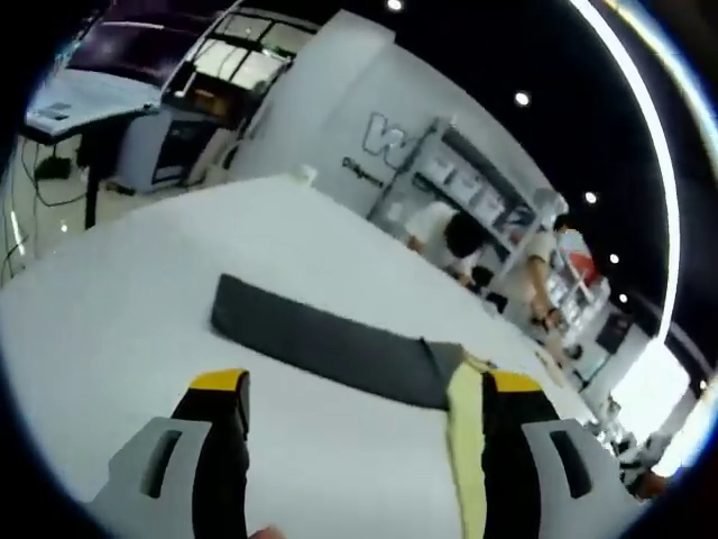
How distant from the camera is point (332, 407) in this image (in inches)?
7.50

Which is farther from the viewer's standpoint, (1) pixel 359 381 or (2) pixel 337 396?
(1) pixel 359 381

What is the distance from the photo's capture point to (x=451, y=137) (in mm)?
2113

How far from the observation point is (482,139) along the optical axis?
8.073ft

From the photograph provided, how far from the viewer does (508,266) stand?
230.8 cm

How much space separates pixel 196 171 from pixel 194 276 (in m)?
2.420

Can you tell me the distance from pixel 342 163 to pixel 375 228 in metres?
1.920

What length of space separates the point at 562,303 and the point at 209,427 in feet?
13.510

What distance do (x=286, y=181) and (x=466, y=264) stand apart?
1222mm

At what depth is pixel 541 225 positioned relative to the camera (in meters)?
2.233

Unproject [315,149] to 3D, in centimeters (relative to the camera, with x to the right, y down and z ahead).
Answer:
(-54.8, -135.0, 238.9)

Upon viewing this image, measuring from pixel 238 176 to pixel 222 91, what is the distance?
46.44 inches

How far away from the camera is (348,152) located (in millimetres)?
2560

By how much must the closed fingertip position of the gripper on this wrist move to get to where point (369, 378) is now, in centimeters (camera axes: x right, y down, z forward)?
(0.8, 7.2, 12.7)

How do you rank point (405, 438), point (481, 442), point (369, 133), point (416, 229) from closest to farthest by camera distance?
point (405, 438)
point (481, 442)
point (416, 229)
point (369, 133)

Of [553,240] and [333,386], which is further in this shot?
[553,240]

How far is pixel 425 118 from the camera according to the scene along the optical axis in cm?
242.4

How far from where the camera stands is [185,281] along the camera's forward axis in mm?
195

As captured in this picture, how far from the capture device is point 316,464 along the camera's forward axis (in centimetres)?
13.2

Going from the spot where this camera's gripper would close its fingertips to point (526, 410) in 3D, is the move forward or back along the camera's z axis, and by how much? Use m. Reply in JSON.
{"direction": "back", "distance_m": 0.062}

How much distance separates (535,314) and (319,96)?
2.962 metres

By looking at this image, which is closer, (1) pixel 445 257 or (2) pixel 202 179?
(1) pixel 445 257

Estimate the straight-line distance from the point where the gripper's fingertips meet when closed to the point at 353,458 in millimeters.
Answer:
108

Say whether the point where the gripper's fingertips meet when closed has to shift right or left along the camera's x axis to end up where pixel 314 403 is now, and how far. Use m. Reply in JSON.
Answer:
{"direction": "left", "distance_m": 0.041}

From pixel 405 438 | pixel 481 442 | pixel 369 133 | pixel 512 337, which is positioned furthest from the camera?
pixel 369 133

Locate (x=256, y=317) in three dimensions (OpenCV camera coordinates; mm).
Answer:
(-113, 48, 227)

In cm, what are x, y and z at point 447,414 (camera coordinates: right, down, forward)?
(11.0, 19.3, 26.4)
